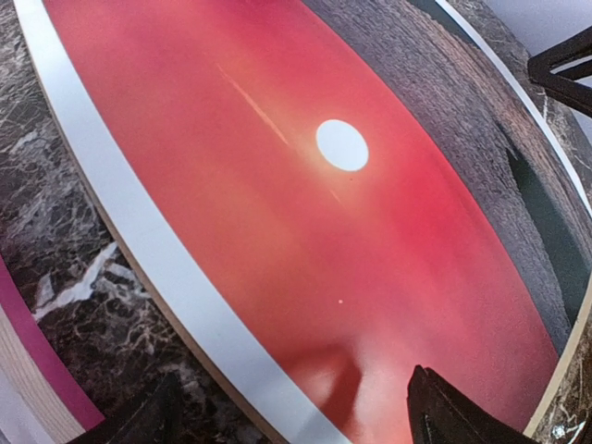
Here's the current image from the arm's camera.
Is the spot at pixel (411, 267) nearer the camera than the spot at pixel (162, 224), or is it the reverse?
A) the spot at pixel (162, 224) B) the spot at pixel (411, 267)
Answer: A
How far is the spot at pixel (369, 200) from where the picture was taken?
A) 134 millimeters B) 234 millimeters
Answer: A
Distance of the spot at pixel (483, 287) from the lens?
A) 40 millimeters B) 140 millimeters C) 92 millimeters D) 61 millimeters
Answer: B
